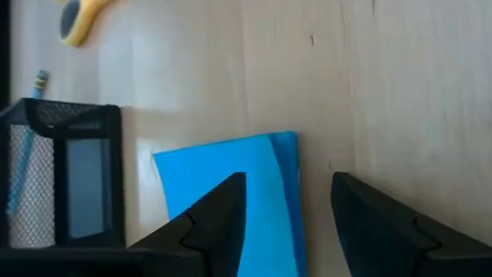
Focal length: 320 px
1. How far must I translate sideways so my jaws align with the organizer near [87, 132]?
116 millimeters left.
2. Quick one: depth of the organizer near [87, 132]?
About 197 millimeters.
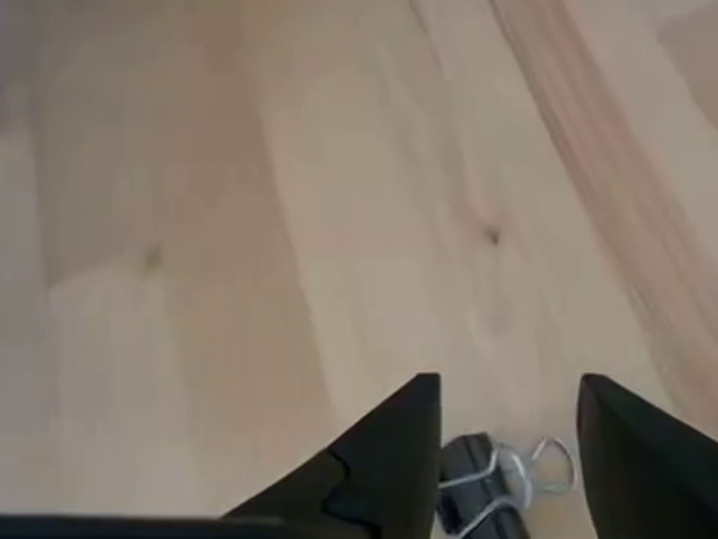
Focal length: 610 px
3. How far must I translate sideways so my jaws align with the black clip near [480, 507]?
2 millimeters left.
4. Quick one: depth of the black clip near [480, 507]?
About 166 millimeters.
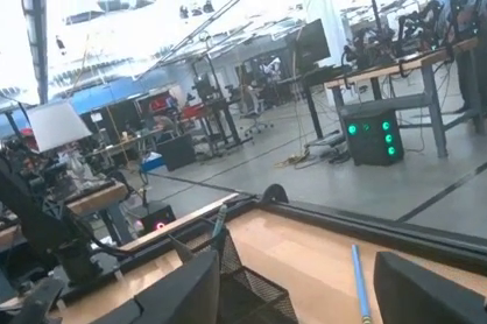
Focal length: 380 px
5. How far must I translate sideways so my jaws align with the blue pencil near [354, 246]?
110 millimeters right.
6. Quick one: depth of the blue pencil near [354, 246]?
About 519 millimeters.
